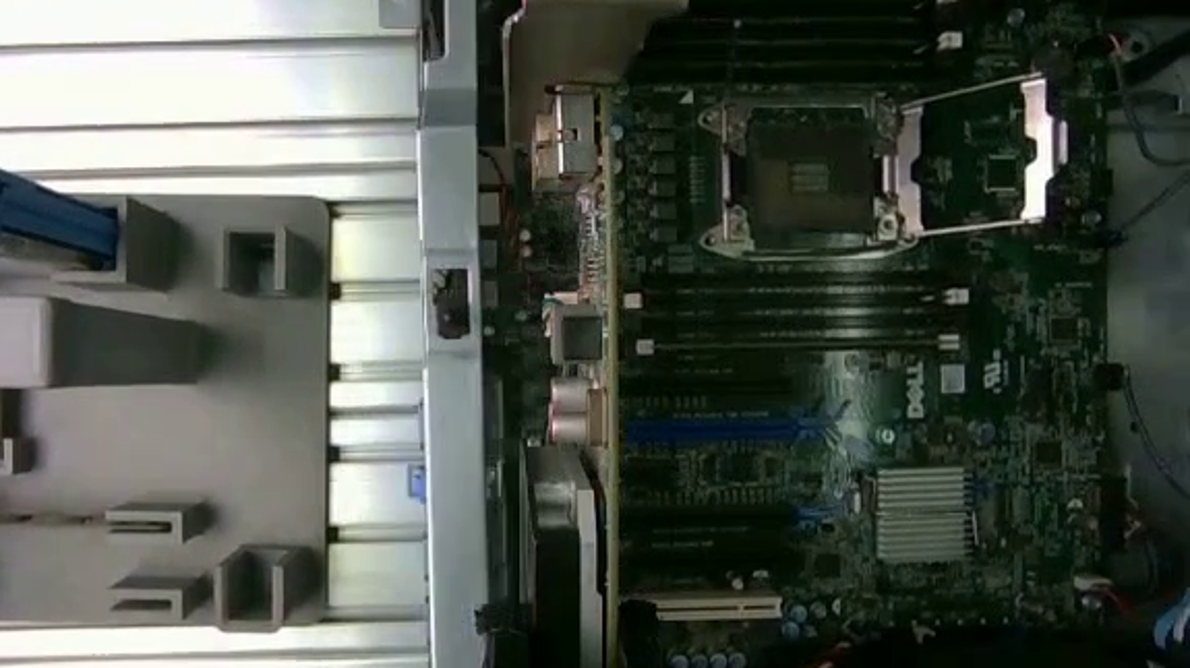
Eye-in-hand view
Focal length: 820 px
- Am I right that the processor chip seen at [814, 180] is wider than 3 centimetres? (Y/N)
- Y
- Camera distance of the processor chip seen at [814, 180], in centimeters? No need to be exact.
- 38 centimetres
